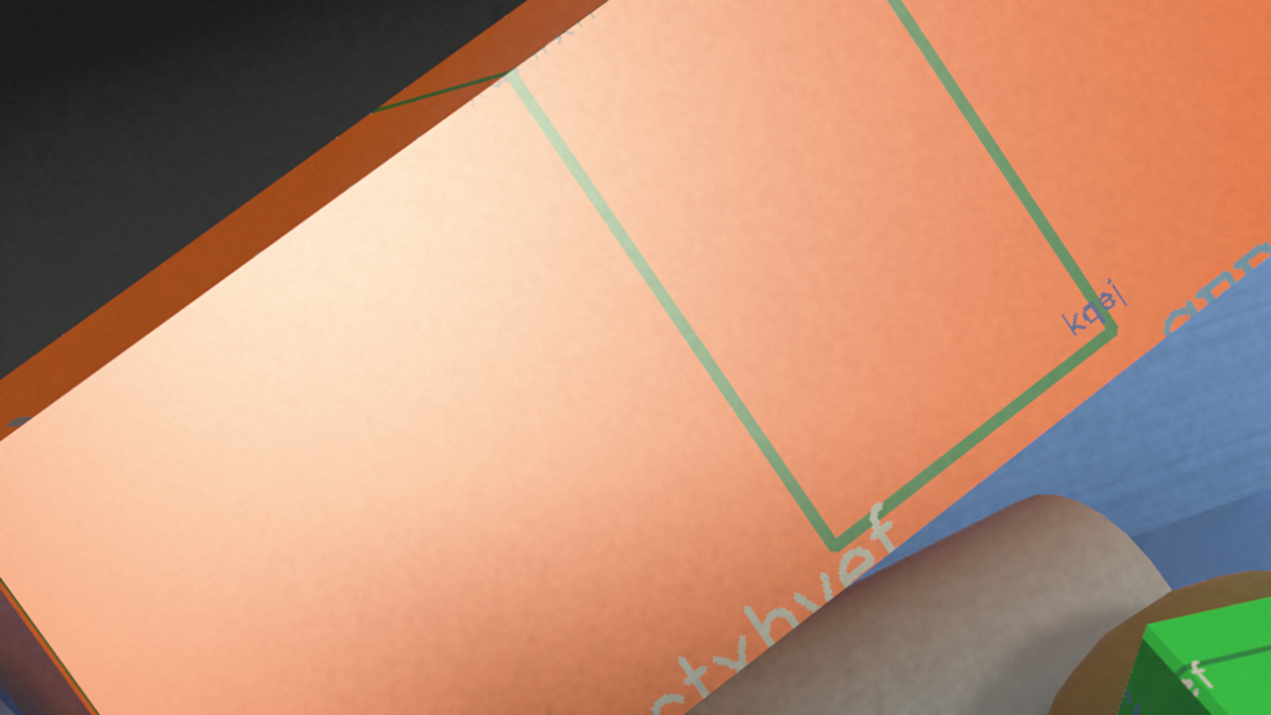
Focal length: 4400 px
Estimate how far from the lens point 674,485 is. about 57.2 centimetres
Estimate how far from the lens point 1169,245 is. about 59.4 centimetres
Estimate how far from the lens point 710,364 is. about 57.4 centimetres
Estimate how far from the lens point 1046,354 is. about 58.8 centimetres
